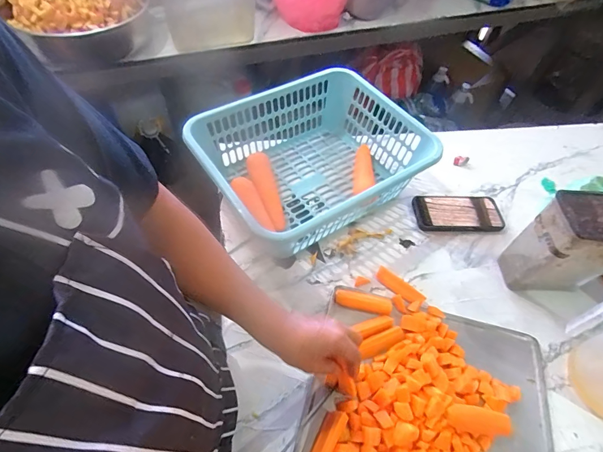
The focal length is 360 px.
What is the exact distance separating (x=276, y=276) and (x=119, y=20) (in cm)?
84.4

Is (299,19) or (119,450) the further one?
(299,19)

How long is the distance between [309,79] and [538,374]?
2.152 ft

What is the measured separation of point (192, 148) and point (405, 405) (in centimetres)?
50.7

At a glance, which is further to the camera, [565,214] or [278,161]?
[278,161]

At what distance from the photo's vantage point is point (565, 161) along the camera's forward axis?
832 millimetres

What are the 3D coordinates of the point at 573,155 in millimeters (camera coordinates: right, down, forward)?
(642, -166, 845)

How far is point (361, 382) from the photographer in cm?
50.6

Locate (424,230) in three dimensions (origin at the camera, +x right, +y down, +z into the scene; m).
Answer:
(0.241, 0.008, 0.700)

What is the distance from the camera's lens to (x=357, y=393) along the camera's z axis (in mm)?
500

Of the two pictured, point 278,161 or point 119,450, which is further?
point 278,161

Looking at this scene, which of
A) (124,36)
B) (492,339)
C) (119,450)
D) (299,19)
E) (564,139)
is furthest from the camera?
(299,19)

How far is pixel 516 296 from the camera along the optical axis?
61.6 cm

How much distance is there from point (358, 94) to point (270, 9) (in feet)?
1.97

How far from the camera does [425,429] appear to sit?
0.46 metres

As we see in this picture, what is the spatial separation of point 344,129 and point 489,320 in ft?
1.64

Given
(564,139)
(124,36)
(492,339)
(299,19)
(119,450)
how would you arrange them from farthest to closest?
(299,19) > (124,36) > (564,139) > (492,339) > (119,450)

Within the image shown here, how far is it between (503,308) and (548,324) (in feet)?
0.23

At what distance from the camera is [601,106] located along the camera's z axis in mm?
1973

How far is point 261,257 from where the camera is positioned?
2.070 feet

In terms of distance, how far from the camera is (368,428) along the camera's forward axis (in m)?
0.46

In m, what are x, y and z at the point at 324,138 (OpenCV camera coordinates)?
(0.053, -0.201, 0.822)

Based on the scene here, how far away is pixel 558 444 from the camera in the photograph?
1.601ft
